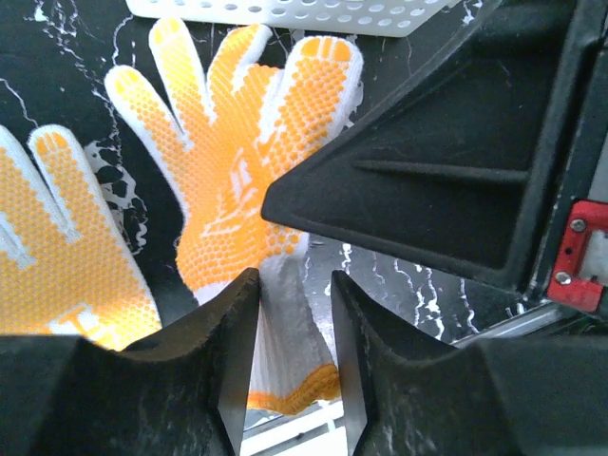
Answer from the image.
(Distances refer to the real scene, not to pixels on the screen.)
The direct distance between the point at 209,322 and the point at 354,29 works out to 24 centimeters.
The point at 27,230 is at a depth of 21 centimeters.
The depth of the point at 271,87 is 17 centimeters.
